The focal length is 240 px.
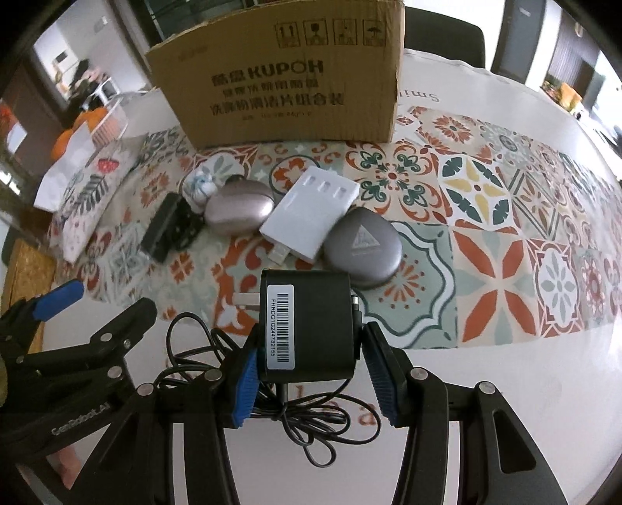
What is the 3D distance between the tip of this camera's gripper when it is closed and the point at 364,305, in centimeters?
5.1

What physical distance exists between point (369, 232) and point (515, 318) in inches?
5.74

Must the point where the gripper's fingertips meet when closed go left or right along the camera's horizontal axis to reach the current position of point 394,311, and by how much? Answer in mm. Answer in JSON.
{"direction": "right", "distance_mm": 56}

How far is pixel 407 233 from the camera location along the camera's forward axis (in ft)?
0.59

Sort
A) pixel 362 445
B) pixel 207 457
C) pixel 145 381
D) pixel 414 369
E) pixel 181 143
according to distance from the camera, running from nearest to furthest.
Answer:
pixel 207 457, pixel 414 369, pixel 362 445, pixel 145 381, pixel 181 143

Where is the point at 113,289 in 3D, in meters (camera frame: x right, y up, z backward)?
(-0.226, -0.024, -0.199)

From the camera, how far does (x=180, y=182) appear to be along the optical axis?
0.23m

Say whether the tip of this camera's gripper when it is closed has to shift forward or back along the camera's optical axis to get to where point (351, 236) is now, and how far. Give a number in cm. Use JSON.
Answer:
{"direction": "forward", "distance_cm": 2.6}

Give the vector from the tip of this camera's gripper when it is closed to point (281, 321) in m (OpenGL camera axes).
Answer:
(-0.015, 0.014, 0.030)

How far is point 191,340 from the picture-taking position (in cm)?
17.0

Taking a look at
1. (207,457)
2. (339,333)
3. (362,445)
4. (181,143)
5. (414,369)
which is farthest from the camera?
(181,143)

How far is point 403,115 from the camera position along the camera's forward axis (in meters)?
0.24

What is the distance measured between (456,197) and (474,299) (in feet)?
0.31

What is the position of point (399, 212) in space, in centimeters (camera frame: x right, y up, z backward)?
(7.1, 4.6, -18.9)

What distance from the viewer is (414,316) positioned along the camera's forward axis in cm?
15.8

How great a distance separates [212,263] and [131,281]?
0.11m

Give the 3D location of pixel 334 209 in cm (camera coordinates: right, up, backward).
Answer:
(1.5, 4.3, -17.6)

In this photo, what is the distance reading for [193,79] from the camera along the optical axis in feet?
0.50

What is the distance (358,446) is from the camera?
0.13m

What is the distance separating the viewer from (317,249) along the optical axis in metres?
0.17

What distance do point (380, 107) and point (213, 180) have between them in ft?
0.60

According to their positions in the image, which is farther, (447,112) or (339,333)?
(447,112)

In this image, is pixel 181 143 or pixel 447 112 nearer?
pixel 447 112

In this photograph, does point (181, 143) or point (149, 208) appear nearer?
point (149, 208)

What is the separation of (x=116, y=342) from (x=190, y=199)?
164mm

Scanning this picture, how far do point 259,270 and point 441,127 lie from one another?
0.27 meters

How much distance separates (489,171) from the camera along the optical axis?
0.20m
